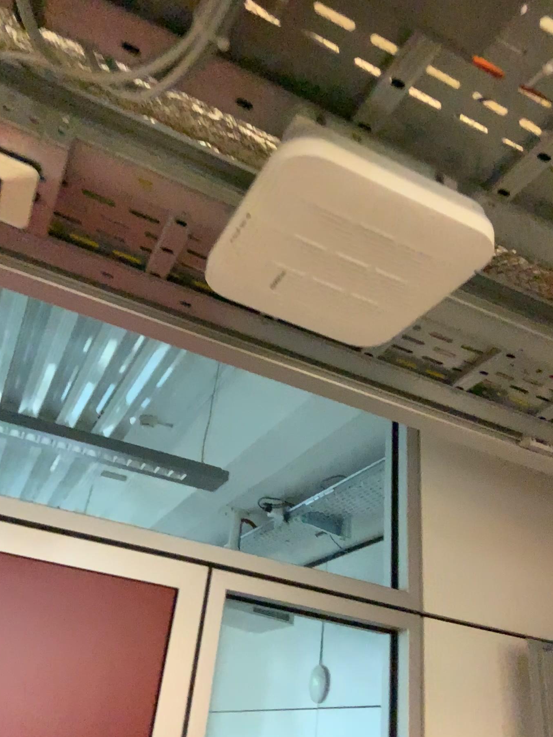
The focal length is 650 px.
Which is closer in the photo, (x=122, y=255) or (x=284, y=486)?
(x=122, y=255)

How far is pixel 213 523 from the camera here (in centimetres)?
372

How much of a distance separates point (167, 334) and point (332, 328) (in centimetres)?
27

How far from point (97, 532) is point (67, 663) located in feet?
0.70

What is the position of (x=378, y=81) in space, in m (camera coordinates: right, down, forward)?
(0.08, -0.24, 0.53)

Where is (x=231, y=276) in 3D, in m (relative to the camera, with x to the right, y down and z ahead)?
(-0.05, -0.09, 0.67)

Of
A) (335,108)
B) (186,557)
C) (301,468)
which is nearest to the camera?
(335,108)

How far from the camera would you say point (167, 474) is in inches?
92.0

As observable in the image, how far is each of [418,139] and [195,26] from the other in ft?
0.70

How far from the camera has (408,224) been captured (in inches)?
21.8

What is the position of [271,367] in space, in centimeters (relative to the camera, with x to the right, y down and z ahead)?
(-1, 0, 93)

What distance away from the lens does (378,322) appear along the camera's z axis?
68 cm

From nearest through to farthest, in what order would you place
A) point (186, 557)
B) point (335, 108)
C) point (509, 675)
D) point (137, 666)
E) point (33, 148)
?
point (335, 108) < point (33, 148) < point (137, 666) < point (186, 557) < point (509, 675)

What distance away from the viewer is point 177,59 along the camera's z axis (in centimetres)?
53

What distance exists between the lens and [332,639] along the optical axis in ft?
9.93

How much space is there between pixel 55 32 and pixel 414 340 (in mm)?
543

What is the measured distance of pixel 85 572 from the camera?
44.1 inches

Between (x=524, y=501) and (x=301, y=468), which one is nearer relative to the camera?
(x=524, y=501)

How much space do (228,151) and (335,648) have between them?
275 cm

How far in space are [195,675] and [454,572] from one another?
634 mm

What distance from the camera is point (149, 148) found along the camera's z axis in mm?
662

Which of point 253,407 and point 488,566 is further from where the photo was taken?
point 253,407

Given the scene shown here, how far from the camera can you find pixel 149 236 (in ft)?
2.43
